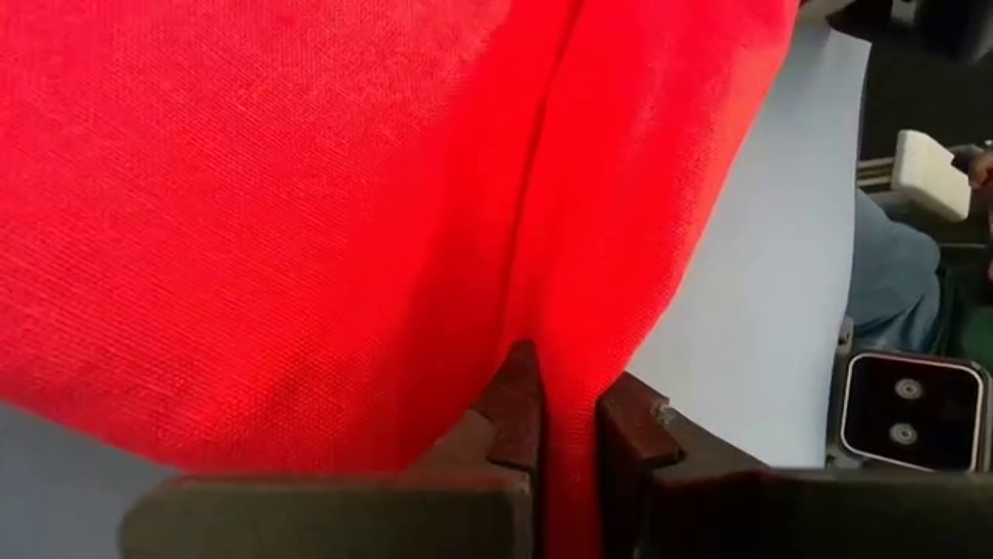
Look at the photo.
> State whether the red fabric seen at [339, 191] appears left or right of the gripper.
left
